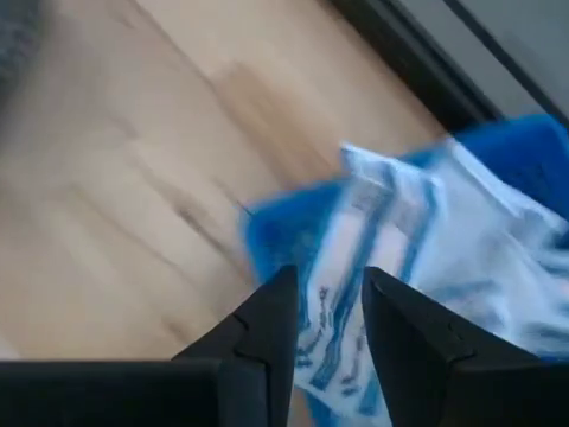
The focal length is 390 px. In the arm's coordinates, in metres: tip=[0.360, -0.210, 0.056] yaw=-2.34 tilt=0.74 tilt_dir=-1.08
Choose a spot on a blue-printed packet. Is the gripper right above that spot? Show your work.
Blue-printed packet: pixel (343, 295)
Spot straight below the gripper: (312, 289)
Error right in the picture: about 0.011 m
Error up in the picture: about -0.002 m
Picture right, in the arm's axes = (cos(yaw), sin(yaw)) = (cos(-2.34), sin(-2.34)) = (-0.696, -0.718)
Picture up, in the arm's axes = (-sin(yaw), cos(yaw)) = (0.718, -0.696)
Move = error right * picture right + error up * picture up = 0.011 * (-0.696, -0.718) + (-0.002) * (0.718, -0.696) = (-0.009, -0.007) m
New position = tip + move = (0.360, -0.210) + (-0.009, -0.007) = (0.351, -0.217) m
Length of the move = sqrt((-0.009)^2 + (-0.007)^2) = 0.011 m
Lined up (within 0.02 m)? 0.011 < 0.02, so yes
